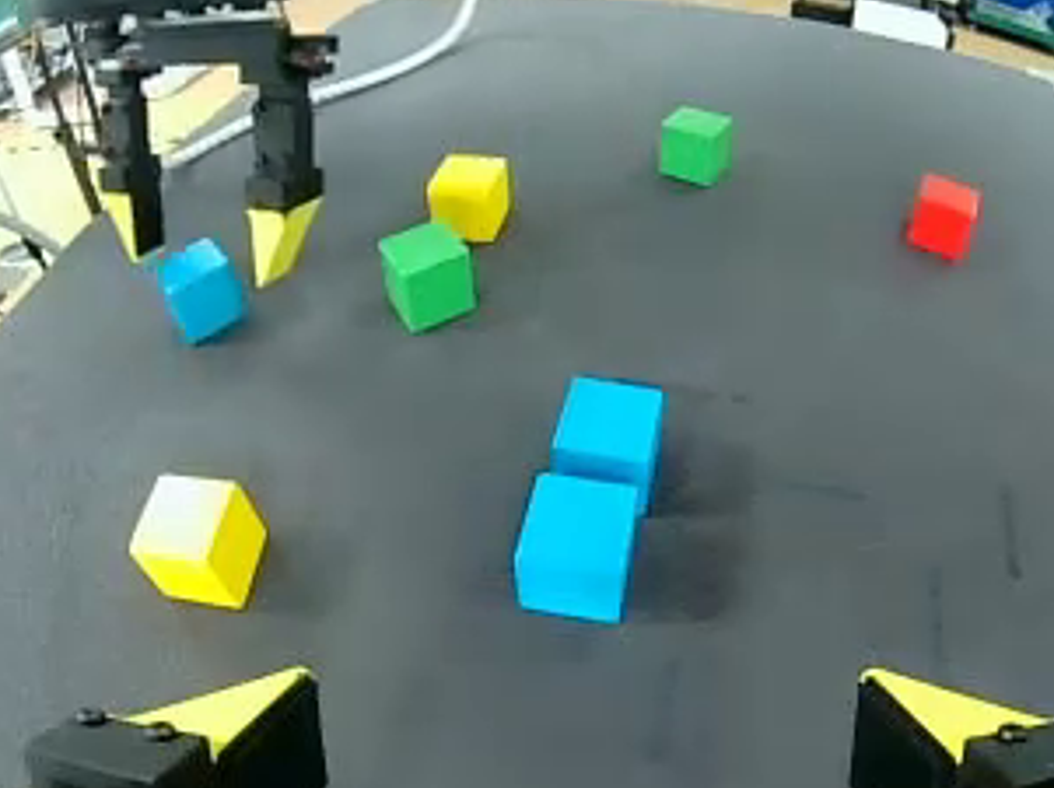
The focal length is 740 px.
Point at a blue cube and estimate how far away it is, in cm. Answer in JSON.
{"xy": [579, 527], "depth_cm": 20.1}
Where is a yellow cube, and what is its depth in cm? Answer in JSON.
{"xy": [197, 537], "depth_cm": 19.1}
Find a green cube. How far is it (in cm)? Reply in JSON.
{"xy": [425, 257], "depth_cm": 28.2}
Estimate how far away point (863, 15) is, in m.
2.054
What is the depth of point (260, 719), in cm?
8.5
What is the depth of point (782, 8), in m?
2.925
